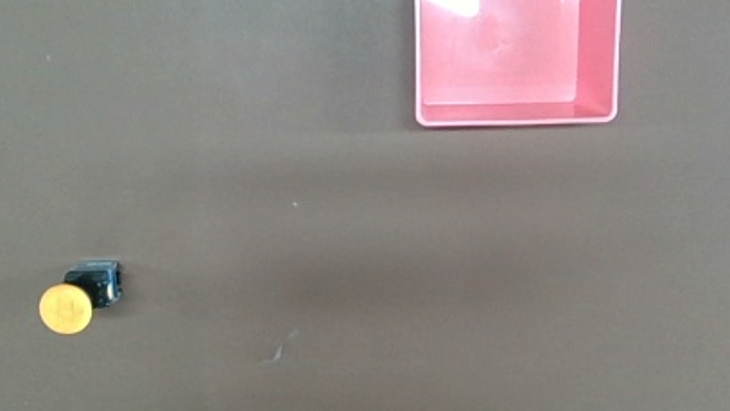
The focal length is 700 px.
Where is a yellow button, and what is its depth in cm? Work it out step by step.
Pixel: (65, 304)
Opposite edges: (40, 309), (92, 309)
Apparent span = 92 - 40 = 52 px
True span: about 3.9 cm
Depth = focal length * true span / apparent span = 700 * 3.9 / 52 = 52.5 cm
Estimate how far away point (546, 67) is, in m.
0.56
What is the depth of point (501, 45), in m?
0.55
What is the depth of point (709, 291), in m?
0.60
